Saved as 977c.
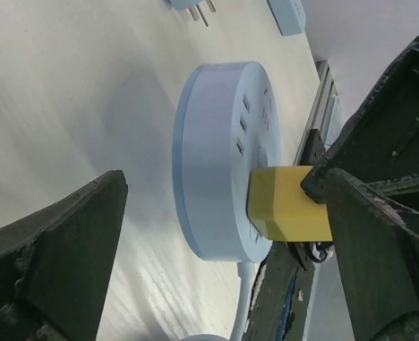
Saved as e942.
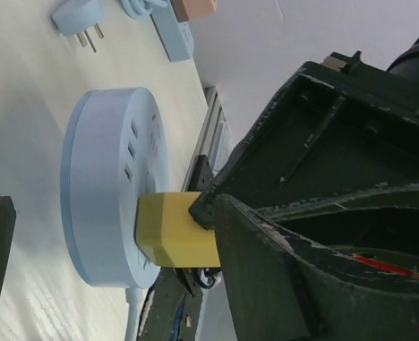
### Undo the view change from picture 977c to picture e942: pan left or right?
left

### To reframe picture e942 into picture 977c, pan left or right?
left

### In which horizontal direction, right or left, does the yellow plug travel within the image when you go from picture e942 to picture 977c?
right

